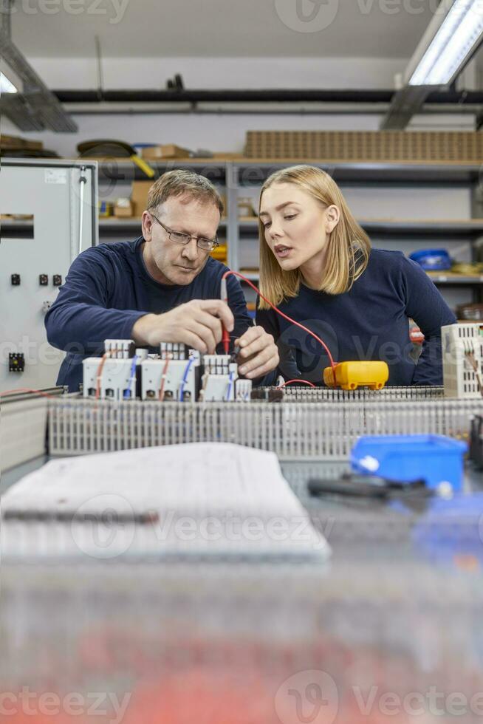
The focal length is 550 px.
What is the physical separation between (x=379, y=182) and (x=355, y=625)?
4.55 m

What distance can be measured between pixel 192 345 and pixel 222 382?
13 cm

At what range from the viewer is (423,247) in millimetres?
4469

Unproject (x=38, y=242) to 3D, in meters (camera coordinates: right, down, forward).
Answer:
(-1.20, -0.70, 3.24)

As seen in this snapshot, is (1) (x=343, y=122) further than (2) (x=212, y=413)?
Yes

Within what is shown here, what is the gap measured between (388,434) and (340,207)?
1.12 m

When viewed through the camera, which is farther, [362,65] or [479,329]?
[362,65]

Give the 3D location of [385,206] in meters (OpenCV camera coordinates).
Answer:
(1.19, -1.28, 4.53)

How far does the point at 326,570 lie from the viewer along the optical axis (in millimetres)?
416

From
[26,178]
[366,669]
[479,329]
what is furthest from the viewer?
[26,178]

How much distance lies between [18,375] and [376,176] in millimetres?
3119

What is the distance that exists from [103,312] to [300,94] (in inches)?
145

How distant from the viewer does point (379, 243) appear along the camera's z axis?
450cm

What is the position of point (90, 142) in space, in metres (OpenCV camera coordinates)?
(-1.10, -1.60, 4.02)

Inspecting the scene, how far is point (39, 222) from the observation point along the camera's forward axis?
3242 mm

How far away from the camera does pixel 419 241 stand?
4473 mm

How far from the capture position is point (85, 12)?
12.4ft

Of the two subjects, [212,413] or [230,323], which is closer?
[212,413]

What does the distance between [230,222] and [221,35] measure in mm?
1479

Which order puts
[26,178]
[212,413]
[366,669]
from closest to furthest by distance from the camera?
[366,669]
[212,413]
[26,178]

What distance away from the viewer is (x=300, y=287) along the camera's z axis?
177 cm

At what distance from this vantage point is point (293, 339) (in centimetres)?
168

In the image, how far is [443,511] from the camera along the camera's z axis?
497 mm
